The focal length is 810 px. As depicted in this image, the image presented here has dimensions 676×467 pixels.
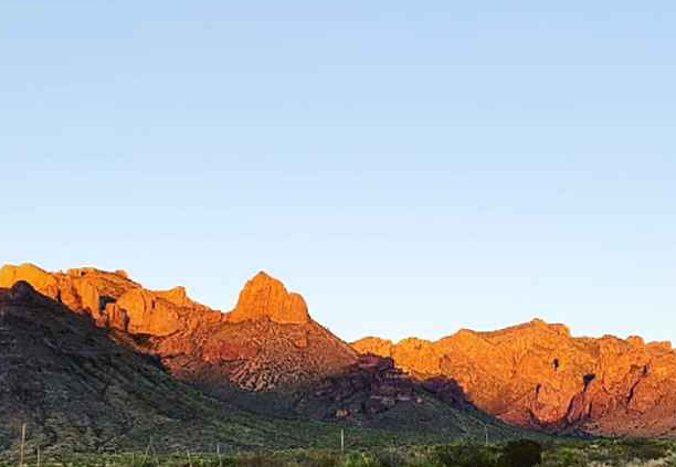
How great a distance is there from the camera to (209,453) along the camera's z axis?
220ft

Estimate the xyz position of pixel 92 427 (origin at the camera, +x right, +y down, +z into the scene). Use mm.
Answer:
(-23207, 18447, 76963)

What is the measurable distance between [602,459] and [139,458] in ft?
98.2

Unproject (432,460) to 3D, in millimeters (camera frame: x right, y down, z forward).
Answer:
(4354, 10493, 36561)

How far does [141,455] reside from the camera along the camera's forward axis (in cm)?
5991

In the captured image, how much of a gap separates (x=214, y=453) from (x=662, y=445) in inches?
1397

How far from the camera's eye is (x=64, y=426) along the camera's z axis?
2999 inches

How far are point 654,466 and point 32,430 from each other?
183 ft

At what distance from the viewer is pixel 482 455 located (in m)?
34.1

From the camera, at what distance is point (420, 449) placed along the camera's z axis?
180 feet

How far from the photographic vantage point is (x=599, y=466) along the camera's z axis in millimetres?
38396

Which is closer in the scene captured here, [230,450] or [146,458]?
[146,458]

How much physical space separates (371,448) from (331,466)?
1729 inches

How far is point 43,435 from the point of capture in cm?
7314

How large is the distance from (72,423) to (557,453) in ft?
161

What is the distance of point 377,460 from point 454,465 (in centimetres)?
340

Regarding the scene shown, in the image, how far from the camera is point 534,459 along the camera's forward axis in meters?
34.9

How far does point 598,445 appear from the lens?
65.4 m

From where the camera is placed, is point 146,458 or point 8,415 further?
point 8,415

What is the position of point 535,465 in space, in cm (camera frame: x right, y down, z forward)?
(876, 1030, 3498)
